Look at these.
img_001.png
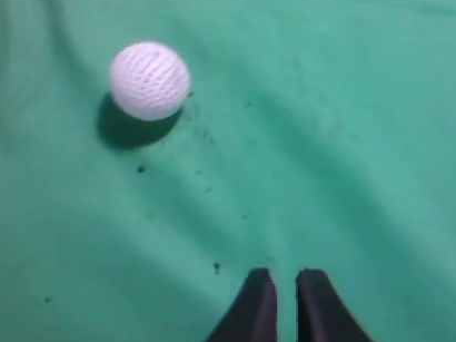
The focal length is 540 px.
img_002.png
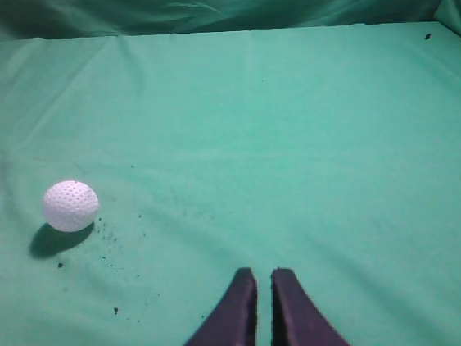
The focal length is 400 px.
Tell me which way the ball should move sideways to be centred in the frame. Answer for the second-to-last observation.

right

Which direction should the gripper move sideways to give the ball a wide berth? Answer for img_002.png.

right

